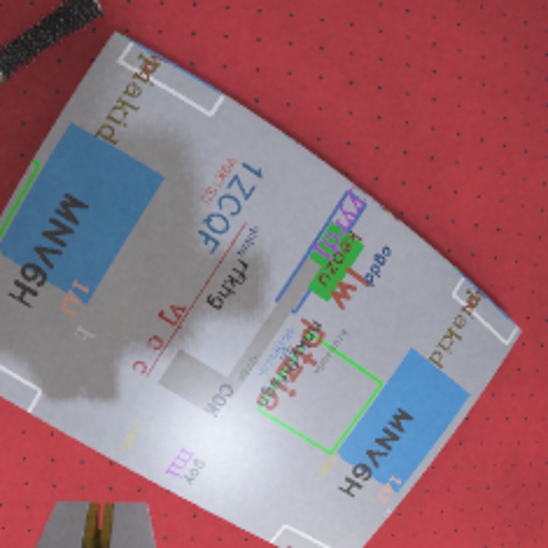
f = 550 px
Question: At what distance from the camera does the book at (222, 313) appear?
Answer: around 17.1 centimeters

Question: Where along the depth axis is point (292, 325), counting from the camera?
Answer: around 17.6 centimeters

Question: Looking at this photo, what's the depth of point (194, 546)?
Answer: around 19.2 centimeters

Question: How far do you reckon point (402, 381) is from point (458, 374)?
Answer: around 2.3 centimeters

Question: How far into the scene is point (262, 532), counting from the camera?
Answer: around 18.5 centimeters

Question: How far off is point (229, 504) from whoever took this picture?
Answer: around 18.0 centimeters

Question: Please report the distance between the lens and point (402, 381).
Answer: around 18.8 centimeters

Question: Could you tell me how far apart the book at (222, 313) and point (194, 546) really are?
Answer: around 9.6 centimeters

